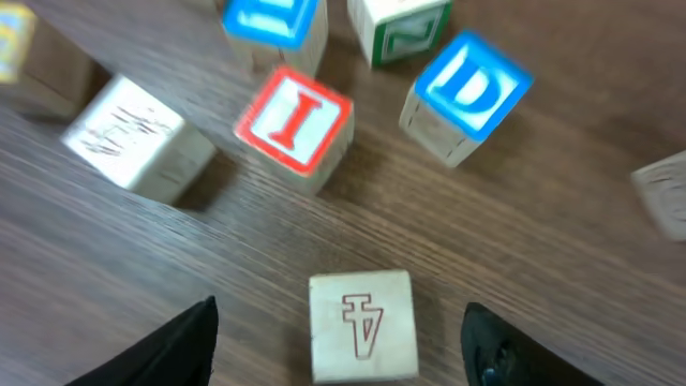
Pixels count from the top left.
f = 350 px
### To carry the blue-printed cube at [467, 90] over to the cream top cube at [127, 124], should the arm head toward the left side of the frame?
yes

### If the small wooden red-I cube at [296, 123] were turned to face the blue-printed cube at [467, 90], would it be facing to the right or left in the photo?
right

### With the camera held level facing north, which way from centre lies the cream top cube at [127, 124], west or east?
west

